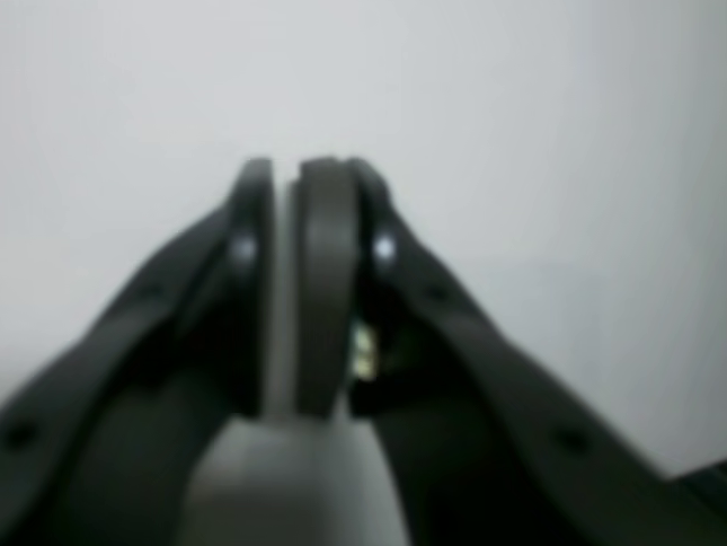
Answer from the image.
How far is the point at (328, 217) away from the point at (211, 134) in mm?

around 29 mm

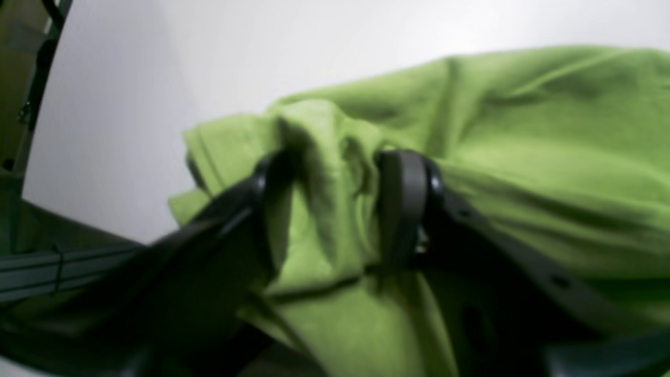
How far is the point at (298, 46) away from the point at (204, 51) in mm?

around 52 mm

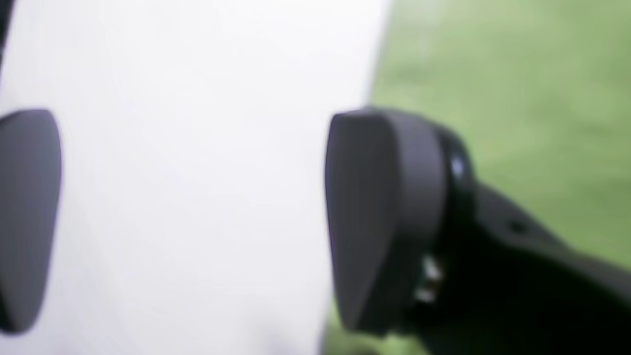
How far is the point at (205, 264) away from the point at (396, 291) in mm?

around 138 mm

